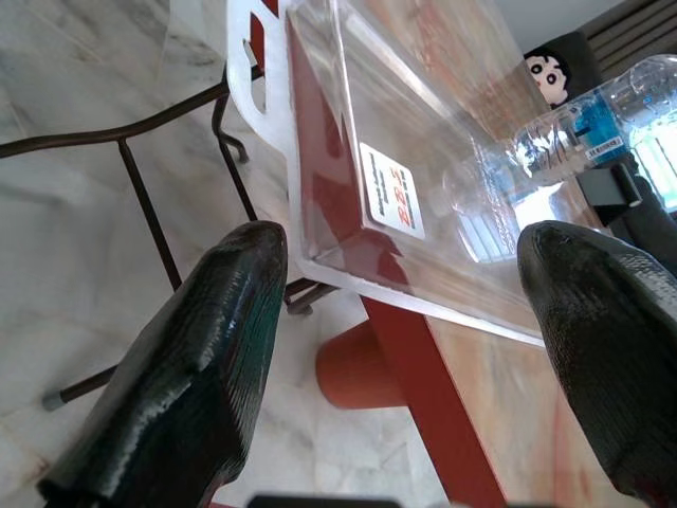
Question: What's the as-the-crow-flies distance from the surface at (380,46) to the surface at (316,430)?
Answer: 37.7 inches.

Question: How far back from the lens is the surface at (530,453)?
Answer: 5.7 inches.

Question: What is the Euclidean distance between the surface at (530,453) and the surface at (658,350)?
Answer: 4.1 inches.

Question: What is the direct line distance between the surface at (323,399) and the surface at (632,339)?
Answer: 41.4 inches.

Question: How far is the surface at (658,350) from where the picture was taken?
Answer: 2.3 inches.

Question: Which of the surface at (323,399) and the surface at (380,46) is at the greater distance from the camera?
Answer: The surface at (323,399).

Question: Verify: the surface at (635,363) has smaller depth from the camera than the surface at (316,430).
Answer: Yes.

Question: what is distance of the surface at (632,339) to the camera
Answer: 2.5 inches.

